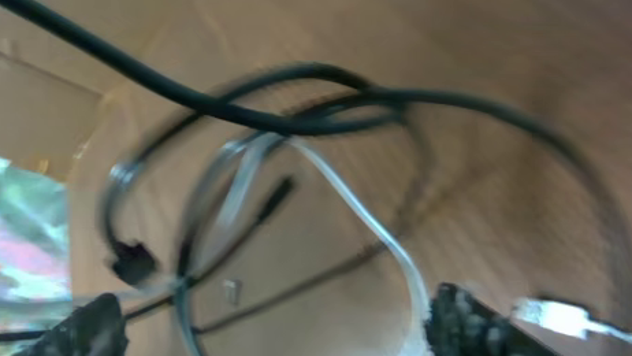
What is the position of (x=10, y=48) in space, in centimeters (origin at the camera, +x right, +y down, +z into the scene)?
(-49.1, -20.8, 65.6)

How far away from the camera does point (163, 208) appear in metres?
0.531

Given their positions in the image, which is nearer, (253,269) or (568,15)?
(568,15)

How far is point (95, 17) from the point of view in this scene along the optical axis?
2.242 feet

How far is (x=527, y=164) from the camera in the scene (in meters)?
0.267

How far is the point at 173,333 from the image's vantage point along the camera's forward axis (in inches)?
17.56

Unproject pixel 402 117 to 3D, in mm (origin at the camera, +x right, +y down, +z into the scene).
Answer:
(62, -45, 334)

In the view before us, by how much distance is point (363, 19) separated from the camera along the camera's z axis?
0.393 meters

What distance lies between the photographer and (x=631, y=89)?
24.4 cm

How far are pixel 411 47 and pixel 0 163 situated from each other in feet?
2.630

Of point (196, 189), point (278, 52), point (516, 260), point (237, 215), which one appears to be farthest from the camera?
point (196, 189)

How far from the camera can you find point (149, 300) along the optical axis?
0.492 meters

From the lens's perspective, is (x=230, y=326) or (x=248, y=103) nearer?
(x=230, y=326)

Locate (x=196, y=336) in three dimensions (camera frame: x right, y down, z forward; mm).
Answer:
(-116, 153, 419)

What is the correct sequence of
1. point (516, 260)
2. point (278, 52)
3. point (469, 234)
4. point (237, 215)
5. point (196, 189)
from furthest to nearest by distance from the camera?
point (196, 189)
point (278, 52)
point (237, 215)
point (469, 234)
point (516, 260)

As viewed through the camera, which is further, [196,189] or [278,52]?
[196,189]

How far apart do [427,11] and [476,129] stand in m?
0.112

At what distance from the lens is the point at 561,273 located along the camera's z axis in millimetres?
240

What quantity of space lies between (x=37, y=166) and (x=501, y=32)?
0.833 metres

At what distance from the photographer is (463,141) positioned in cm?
29.7

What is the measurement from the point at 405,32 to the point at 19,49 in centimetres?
63.6

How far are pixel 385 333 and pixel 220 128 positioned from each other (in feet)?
0.979

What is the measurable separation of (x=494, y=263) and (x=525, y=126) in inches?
3.23
